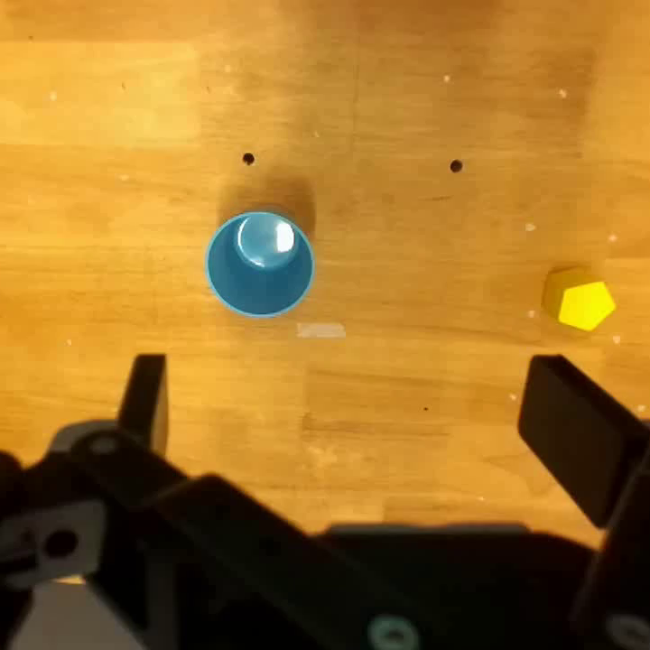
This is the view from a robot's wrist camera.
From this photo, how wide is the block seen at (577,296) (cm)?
approximately 5.3 centimetres
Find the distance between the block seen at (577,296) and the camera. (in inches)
approximately 20.4 inches
